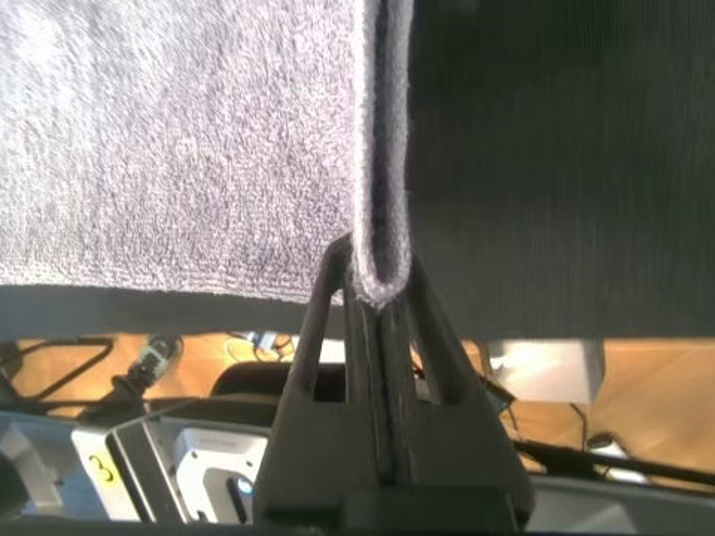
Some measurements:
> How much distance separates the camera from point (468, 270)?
24.2 cm
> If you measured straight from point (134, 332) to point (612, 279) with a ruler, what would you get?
33.1 cm
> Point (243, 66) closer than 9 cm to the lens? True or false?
false
